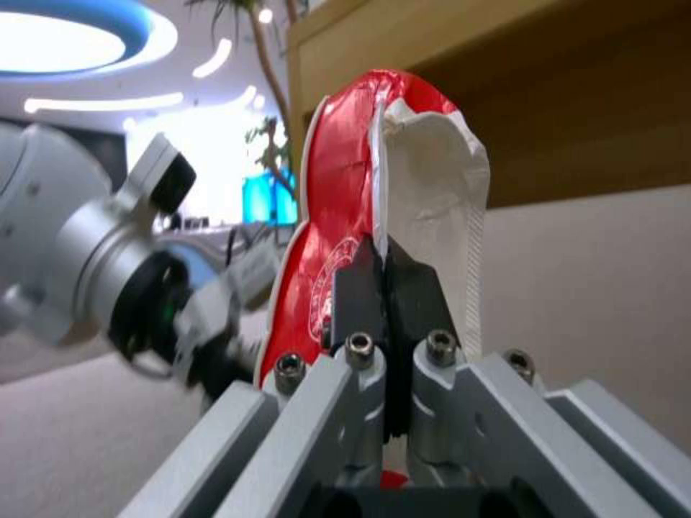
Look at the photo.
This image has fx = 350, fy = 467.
Depth to point (x=654, y=155), please.
Answer: 49.0 centimeters
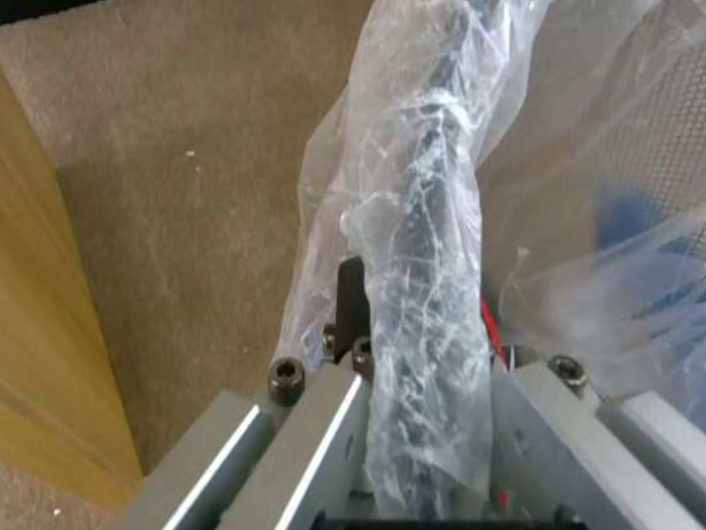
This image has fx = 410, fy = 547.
Depth to point (x=693, y=119), please.
Answer: 19.3 centimeters
